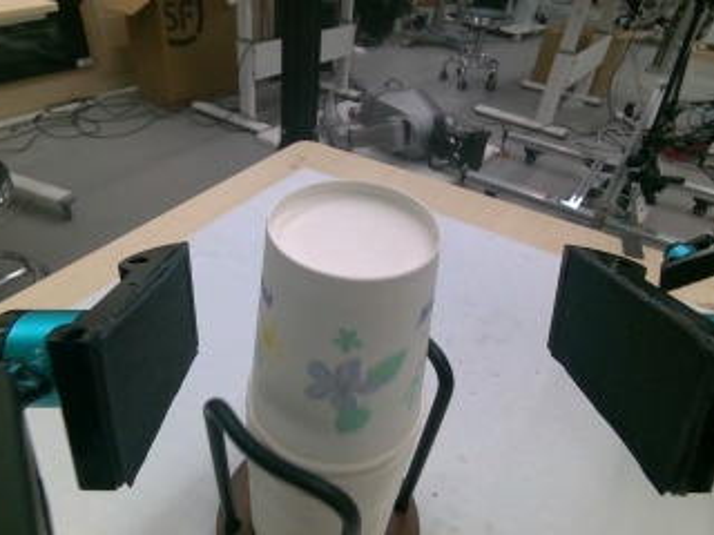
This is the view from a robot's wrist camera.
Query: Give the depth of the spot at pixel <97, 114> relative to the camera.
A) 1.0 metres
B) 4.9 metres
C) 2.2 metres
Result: C) 2.2 metres
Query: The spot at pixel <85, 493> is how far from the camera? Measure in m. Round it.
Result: 0.3 metres.
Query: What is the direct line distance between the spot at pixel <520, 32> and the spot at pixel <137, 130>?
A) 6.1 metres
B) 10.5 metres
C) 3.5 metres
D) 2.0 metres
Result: C) 3.5 metres
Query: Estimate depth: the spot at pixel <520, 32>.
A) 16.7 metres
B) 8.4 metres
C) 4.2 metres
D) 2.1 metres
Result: C) 4.2 metres
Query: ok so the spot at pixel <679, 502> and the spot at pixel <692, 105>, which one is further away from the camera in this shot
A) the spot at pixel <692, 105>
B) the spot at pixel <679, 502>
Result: A) the spot at pixel <692, 105>
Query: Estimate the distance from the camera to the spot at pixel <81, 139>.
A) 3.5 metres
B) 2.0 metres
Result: B) 2.0 metres
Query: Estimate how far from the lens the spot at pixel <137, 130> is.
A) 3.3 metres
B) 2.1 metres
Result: B) 2.1 metres
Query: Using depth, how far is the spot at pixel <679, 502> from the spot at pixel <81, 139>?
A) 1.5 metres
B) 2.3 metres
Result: B) 2.3 metres
